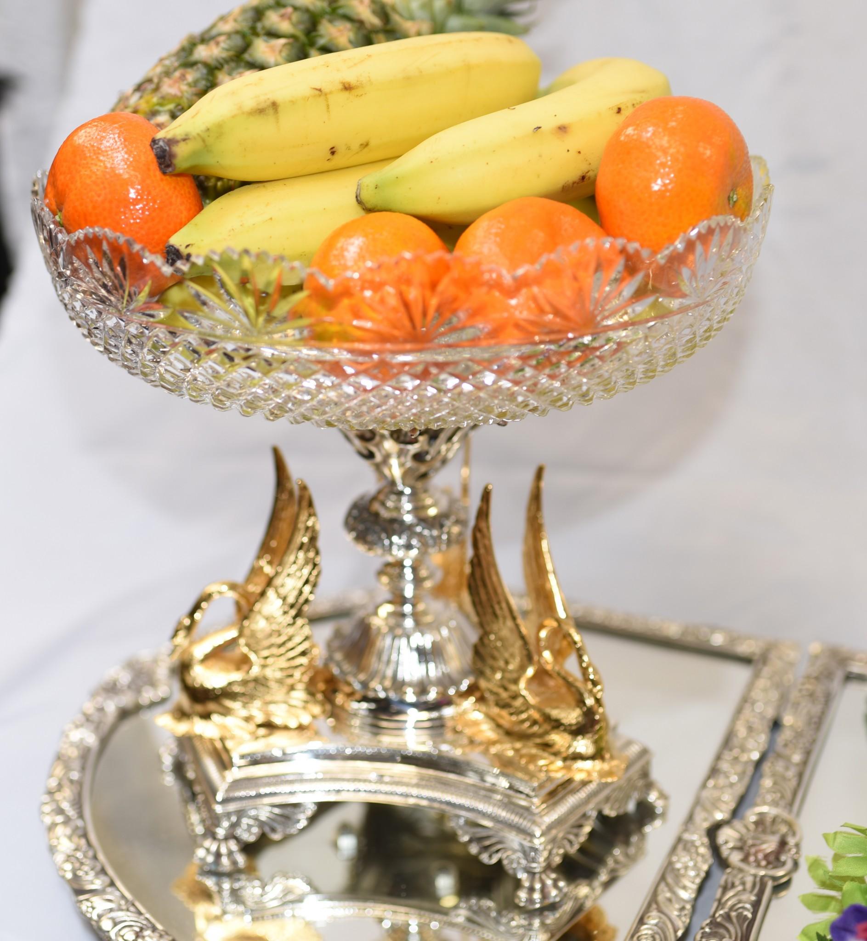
1. If you measured the silver base foot with a tape, what would you get along its longest side? Roughly is fine.
around 209 mm
2. From end to end, how long is the epergne centerpiece located at <402, 376>? Roughly is fine.
About 365 mm, I think.
3. Tell me: the silver base foot or the orange located at <534, 280>, which is nearer the camera?
Looks like the orange.
4. Please check if the orange located at <534, 280>'s width goes beyond 29 mm.
yes
